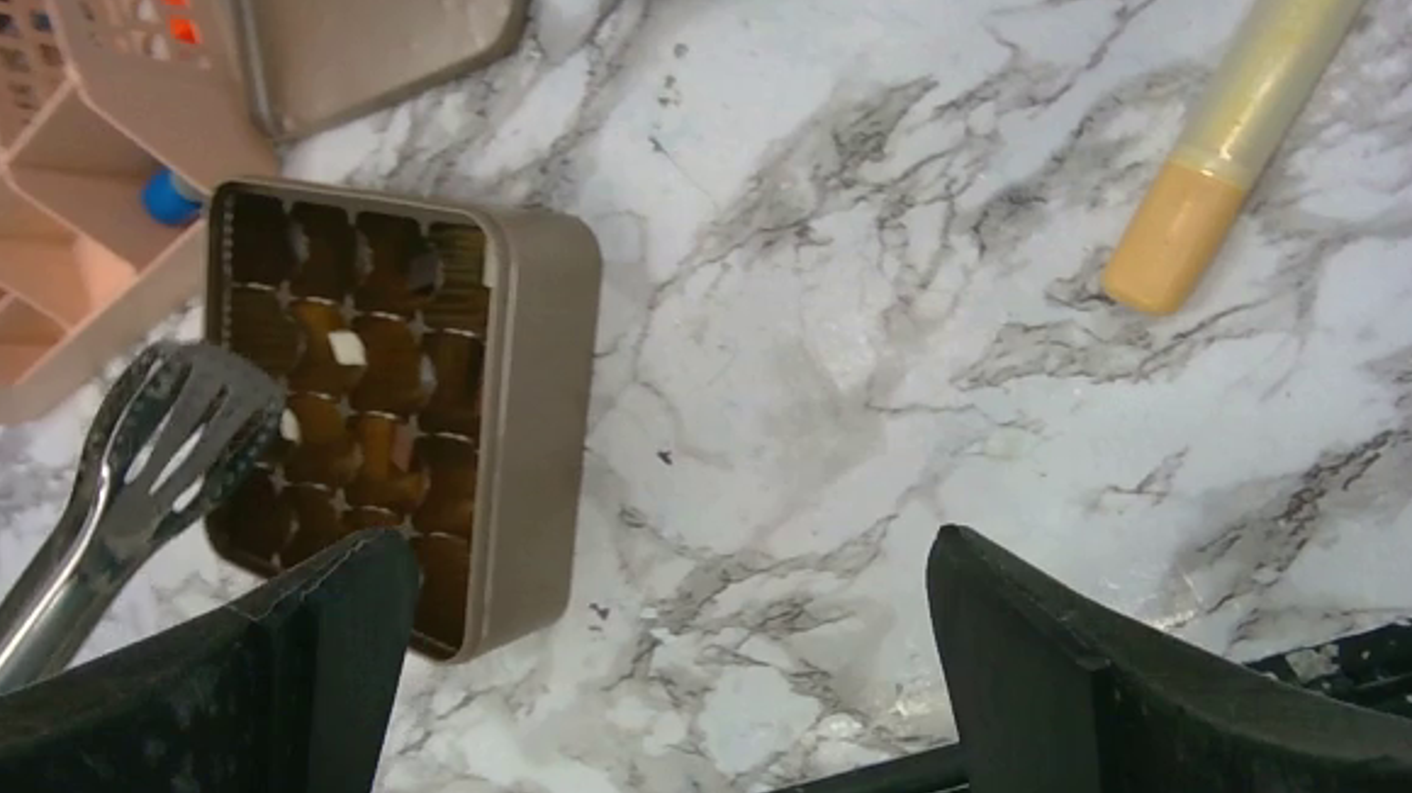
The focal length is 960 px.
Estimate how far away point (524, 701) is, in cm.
44.7
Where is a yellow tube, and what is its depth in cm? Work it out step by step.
Pixel: (1245, 108)
Opposite edges: (1218, 69), (1295, 116)
Size in the image = √((1295 - 1218)² + (116 - 69)²) = 90 px
Actual size ≈ 2.4 cm
Depth = focal length · actual size / size in the image = 960 · 2.4 / 90 = 25.6 cm
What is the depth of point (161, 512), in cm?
31.6
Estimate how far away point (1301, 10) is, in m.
0.248
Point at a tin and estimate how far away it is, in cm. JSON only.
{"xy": [539, 424], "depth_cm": 37.9}
